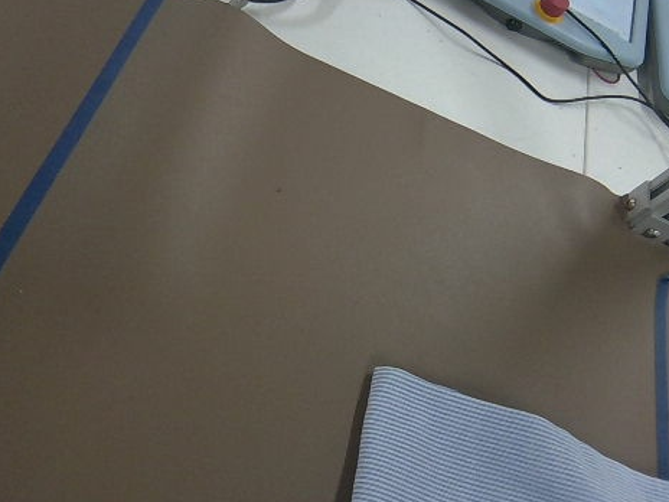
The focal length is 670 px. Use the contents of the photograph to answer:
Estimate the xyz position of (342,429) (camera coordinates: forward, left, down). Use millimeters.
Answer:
(351, -4, 93)

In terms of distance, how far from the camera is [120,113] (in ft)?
1.27

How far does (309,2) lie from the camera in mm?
636

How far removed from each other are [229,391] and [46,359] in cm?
8.8

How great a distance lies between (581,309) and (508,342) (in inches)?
2.63

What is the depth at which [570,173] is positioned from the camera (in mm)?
493

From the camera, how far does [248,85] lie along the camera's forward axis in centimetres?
43.0

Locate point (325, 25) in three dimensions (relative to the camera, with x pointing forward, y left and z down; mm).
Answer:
(630, 9, -213)

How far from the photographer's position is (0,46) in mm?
381

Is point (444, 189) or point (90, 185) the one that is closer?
point (90, 185)

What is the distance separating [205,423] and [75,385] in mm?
63

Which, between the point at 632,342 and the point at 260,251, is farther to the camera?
the point at 632,342

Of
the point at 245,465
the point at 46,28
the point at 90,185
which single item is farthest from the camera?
the point at 46,28

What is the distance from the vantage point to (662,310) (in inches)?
18.34

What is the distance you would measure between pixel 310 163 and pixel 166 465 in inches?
7.79

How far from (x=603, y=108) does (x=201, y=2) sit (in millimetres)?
462

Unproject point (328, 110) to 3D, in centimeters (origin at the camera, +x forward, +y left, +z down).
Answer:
(44.4, 0.4, -9.3)

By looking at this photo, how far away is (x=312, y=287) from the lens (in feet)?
1.25

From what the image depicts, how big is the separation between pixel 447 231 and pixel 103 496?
252 millimetres

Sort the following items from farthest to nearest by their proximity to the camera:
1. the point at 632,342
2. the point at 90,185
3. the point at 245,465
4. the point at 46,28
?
the point at 632,342
the point at 46,28
the point at 90,185
the point at 245,465

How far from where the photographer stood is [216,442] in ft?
1.07

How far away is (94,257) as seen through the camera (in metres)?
0.34
